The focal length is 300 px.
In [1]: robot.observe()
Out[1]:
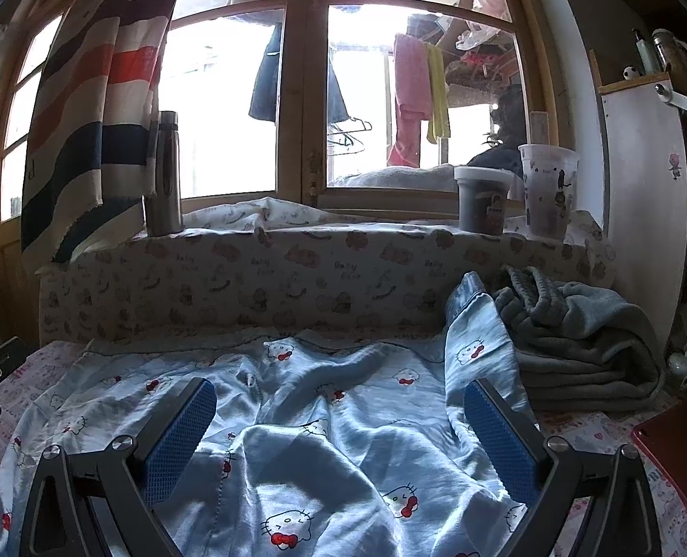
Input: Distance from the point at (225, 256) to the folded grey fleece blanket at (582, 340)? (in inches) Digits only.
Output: 19.2
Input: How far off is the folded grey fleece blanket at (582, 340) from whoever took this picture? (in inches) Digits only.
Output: 10.1
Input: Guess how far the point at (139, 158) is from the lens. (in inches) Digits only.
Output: 14.1
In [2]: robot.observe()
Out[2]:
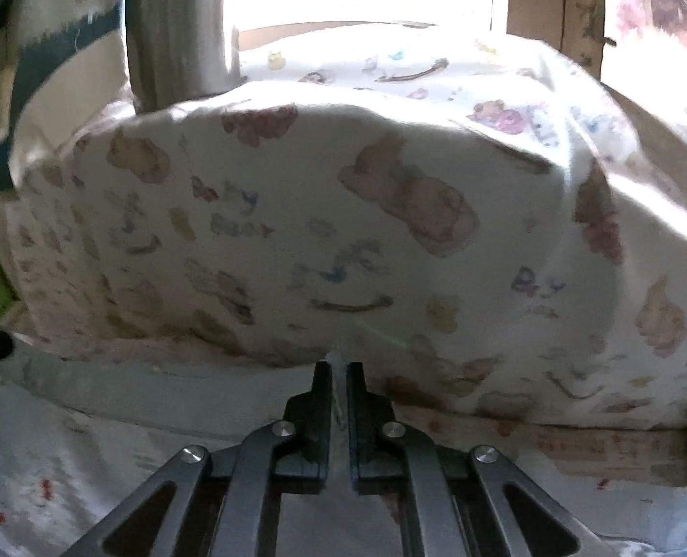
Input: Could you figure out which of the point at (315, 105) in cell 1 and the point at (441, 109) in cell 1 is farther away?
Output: point at (441, 109) in cell 1
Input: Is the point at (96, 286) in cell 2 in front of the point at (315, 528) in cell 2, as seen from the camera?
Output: No
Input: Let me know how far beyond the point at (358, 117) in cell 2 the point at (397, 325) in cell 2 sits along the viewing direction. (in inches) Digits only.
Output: 1.5
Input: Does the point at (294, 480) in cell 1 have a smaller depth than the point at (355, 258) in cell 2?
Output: No
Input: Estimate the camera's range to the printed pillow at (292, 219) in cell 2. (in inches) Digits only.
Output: 3.7
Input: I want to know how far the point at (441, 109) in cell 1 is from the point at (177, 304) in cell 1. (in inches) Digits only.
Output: 41.0
